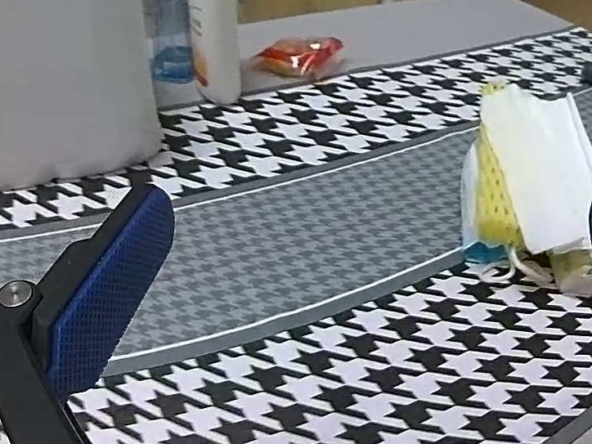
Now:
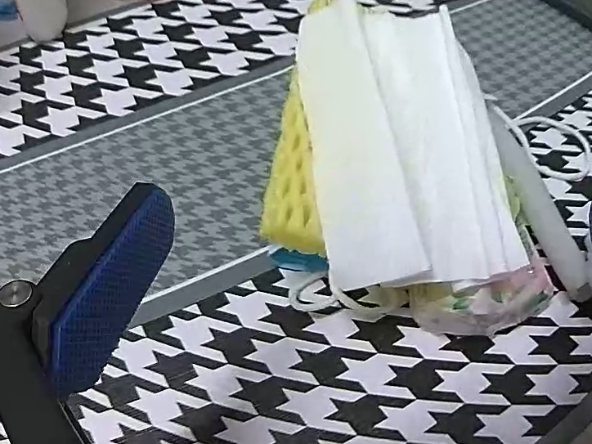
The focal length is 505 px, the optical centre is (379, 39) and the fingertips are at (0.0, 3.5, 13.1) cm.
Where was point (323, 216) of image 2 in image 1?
[516, 212]
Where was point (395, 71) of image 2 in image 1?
[544, 130]
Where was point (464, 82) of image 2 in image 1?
[586, 139]
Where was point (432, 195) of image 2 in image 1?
[576, 201]
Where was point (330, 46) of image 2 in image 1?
[505, 113]
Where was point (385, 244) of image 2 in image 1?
[557, 224]
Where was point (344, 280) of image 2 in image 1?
[536, 245]
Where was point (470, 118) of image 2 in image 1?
out of view
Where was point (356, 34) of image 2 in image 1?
[521, 107]
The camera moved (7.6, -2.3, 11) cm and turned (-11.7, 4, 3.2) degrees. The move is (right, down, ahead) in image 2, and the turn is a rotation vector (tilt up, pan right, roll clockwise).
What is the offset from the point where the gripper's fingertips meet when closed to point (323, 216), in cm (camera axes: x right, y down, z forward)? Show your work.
Same point in image 1: (516, 212)
Lens distortion: too large to triangulate
Depth by eye ≈ 15.4 cm
Right of the camera ≈ -1.8 cm
Down from the camera ≈ 5.7 cm
Offset = (right, down, depth) − fingertips = (-1.8, 5.7, 15.4) − (0.0, 3.5, 13.1) = (-1.8, 2.2, 2.3) cm
Would closing now pinch that exact spot? no
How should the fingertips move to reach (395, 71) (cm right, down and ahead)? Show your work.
Same point in image 1: (544, 130)
Lens distortion: too large to triangulate
Depth by eye ≈ 19.7 cm
Right of the camera = (x − centre x) × depth / focal length = (395 − 379) × 19.7 / 505 = 0.6 cm
Down from the camera = (y − centre y) × depth / focal length = (71 − 39) × 19.7 / 505 = 1.2 cm
Offset = (right, down, depth) − fingertips = (0.6, 1.2, 19.7) − (0.0, 3.5, 13.1) = (0.6, -2.3, 6.6) cm
Would closing now pinch that exact spot? no
